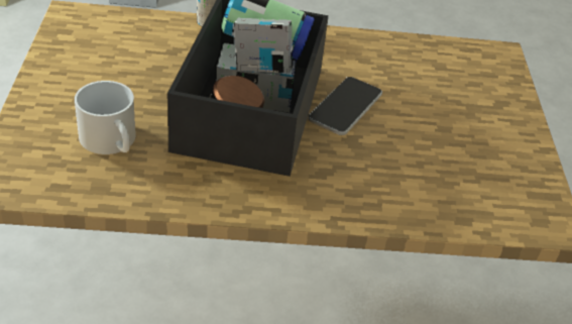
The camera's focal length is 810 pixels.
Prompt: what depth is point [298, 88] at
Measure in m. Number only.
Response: 1.45

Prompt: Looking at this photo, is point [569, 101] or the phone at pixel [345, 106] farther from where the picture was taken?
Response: point [569, 101]

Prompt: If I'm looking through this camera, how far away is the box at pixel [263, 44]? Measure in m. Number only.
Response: 1.30

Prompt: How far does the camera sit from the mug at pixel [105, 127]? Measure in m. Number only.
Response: 1.25

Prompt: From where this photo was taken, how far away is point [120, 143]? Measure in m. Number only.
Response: 1.27

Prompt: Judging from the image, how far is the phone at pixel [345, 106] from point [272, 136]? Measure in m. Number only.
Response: 0.23

